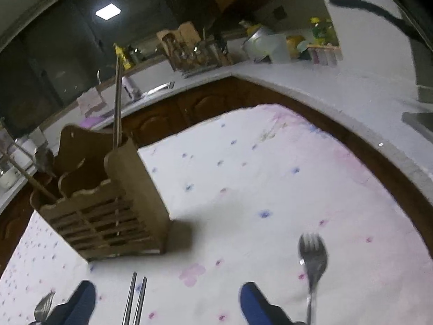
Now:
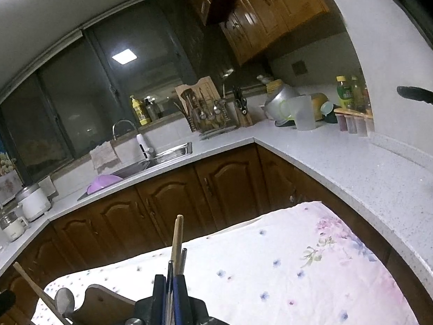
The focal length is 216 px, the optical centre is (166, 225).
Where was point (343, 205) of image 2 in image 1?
[301, 106]
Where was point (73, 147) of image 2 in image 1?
[60, 99]
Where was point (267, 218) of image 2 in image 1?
[228, 115]
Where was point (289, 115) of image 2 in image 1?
[265, 51]
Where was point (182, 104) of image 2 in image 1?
[164, 47]
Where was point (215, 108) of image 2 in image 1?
[196, 49]
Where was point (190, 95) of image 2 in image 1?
[171, 38]
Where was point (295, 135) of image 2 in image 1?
[270, 68]
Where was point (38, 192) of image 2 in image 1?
[28, 142]
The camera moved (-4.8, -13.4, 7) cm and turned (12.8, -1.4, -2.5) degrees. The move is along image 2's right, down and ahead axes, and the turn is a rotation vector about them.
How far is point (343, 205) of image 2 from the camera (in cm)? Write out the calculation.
Match in image 1: (301, 106)
Lens distortion: too large to triangulate
Depth ≈ 35.5 cm
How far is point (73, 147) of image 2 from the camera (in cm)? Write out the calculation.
Match in image 1: (60, 99)
Lens distortion: too large to triangulate
Depth ≈ 182.9 cm
